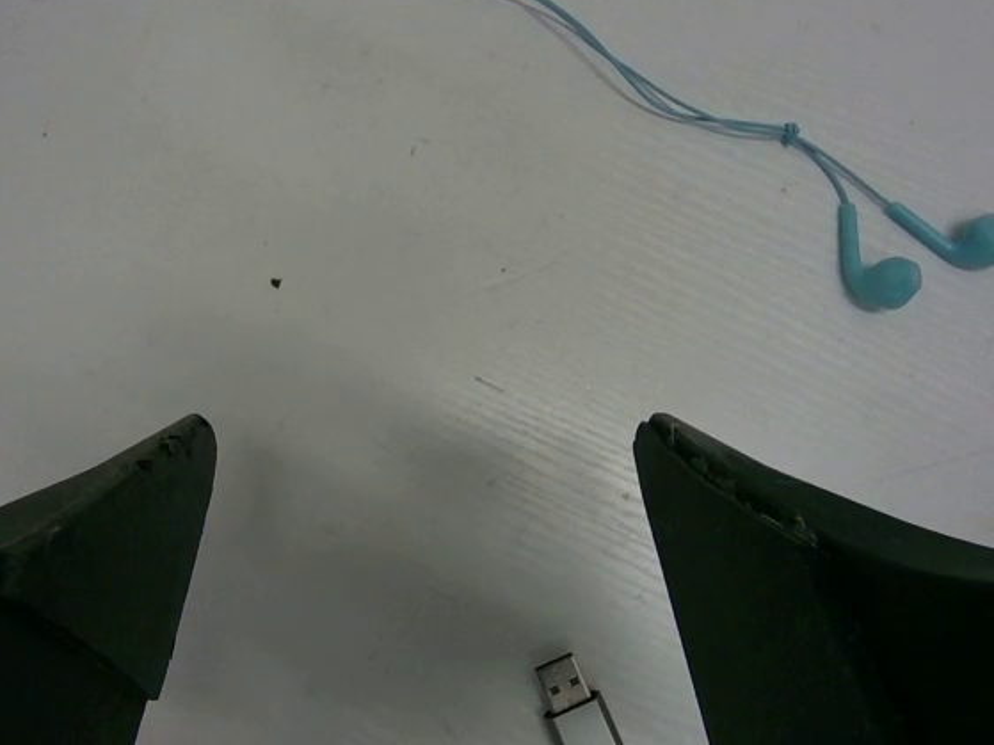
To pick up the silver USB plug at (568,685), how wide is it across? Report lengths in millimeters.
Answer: 12 mm
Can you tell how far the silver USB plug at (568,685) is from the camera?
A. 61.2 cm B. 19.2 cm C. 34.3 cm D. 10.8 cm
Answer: B. 19.2 cm
